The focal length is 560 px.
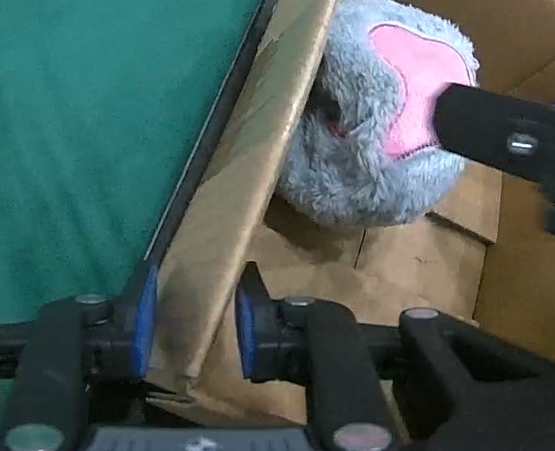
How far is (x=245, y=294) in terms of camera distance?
4.71 inches

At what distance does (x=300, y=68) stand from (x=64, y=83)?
12.7cm

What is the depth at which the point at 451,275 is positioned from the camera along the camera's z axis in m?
0.264

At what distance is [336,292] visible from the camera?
0.232 metres

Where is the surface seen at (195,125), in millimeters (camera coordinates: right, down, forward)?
(-36, -44, 242)

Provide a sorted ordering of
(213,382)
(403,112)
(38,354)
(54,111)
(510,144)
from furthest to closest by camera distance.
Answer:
1. (54,111)
2. (213,382)
3. (403,112)
4. (510,144)
5. (38,354)

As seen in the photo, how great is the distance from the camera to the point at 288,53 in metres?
0.164

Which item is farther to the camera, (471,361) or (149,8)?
(149,8)

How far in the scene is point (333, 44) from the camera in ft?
0.578

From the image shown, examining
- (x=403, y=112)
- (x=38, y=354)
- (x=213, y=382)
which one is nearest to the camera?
(x=38, y=354)

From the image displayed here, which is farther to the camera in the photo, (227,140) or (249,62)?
(249,62)

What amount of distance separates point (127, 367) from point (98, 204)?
0.134 metres

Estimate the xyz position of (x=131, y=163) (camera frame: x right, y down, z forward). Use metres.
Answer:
(-0.061, -0.026, 0.227)

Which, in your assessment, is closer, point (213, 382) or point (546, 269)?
point (213, 382)

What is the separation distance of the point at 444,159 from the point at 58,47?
0.169 m

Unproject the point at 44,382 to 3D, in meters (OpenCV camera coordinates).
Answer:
(-0.032, 0.023, 0.071)

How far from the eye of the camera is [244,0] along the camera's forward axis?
268 mm

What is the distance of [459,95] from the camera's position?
0.135m

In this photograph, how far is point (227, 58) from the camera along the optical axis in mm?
256

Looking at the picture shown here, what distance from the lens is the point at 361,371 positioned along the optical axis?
0.266ft

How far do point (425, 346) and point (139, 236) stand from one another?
0.155 metres

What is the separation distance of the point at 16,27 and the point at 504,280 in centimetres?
25.6
